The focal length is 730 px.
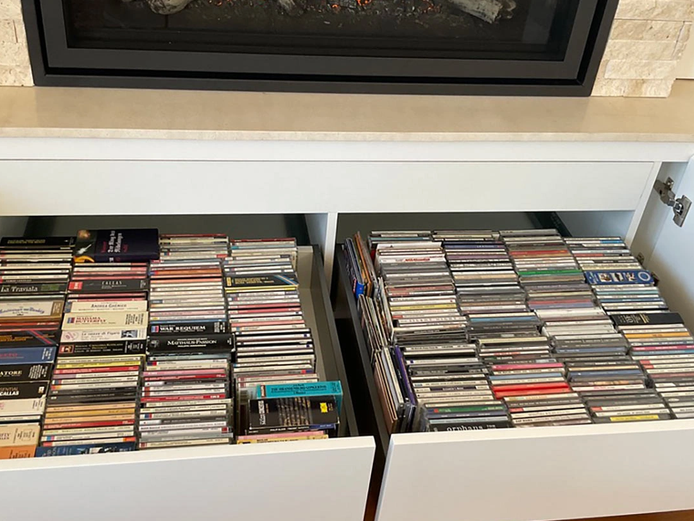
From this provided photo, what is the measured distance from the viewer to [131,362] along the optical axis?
1.12 metres

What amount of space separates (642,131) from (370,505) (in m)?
0.86

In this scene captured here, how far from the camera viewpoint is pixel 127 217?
163 cm

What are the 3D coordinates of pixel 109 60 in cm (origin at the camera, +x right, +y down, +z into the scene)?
(-44, -37, 136)

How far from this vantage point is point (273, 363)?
1.17 metres

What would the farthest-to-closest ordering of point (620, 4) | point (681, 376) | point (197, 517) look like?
point (620, 4) > point (681, 376) > point (197, 517)

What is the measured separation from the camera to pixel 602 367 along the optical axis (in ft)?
3.92

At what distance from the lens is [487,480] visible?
1031 mm

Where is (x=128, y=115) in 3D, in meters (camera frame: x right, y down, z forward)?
(-0.38, -0.25, 1.28)

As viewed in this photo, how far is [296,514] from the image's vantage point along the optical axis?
1.01m

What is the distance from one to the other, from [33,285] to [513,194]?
35.6 inches

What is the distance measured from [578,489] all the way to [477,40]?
89 centimetres

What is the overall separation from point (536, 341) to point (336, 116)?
1.76 ft

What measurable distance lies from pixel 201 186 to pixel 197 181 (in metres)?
0.01

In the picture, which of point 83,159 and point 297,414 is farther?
point 83,159

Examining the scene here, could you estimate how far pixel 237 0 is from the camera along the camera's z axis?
55.0 inches

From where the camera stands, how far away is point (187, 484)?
0.94 metres

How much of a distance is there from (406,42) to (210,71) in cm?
40

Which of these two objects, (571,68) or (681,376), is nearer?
(681,376)

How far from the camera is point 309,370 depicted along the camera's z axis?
1162 millimetres

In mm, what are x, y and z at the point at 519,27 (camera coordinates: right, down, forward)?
(353, -475, 1502)

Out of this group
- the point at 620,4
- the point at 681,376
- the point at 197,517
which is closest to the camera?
the point at 197,517

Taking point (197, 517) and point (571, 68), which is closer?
point (197, 517)
